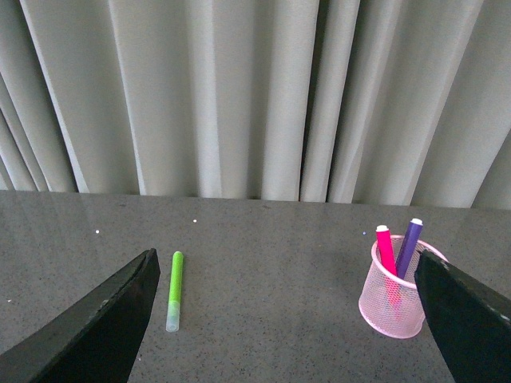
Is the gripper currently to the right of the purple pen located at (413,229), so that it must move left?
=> no
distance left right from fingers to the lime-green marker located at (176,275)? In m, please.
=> left by 0.120m
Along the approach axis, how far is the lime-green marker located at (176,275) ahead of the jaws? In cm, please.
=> ~25.7cm
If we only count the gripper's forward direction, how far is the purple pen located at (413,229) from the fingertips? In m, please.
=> ~0.234m
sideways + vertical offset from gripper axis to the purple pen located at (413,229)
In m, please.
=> right by 0.183m, then down by 0.157m
